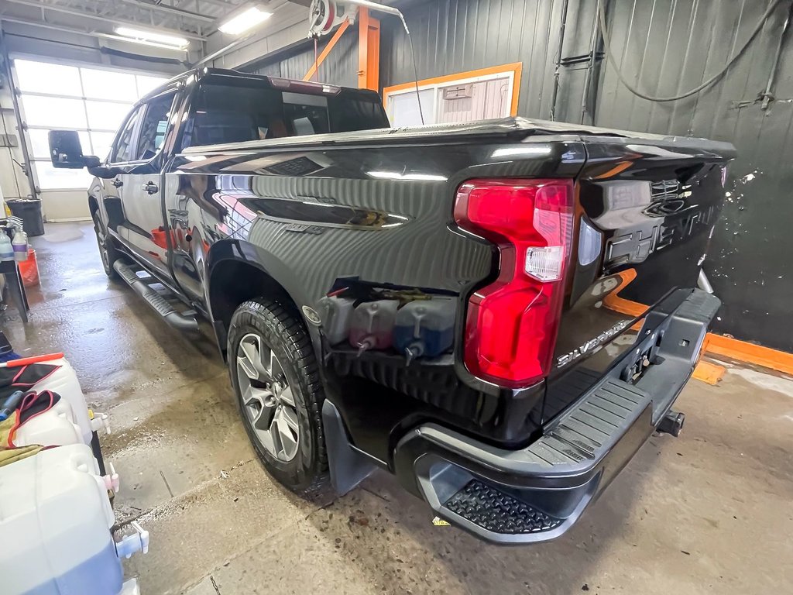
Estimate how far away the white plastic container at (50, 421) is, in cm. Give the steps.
Endpoints: (11, 438), (89, 438)
Real size ≈ 22.7 cm
Size in pixels = 89 − 11 = 78 px
Focal length ≈ 430 px
Distance = focal length × real size / size in pixels = 430 × 22.7 / 78 = 125.1 cm
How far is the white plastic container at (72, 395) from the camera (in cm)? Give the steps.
Endpoints: (33, 363), (91, 439)
Real size ≈ 33.4 cm
Size in pixels = √((91 − 33)² + (439 − 363)²) = 96 px
Distance = focal length × real size / size in pixels = 430 × 33.4 / 96 = 149.6 cm
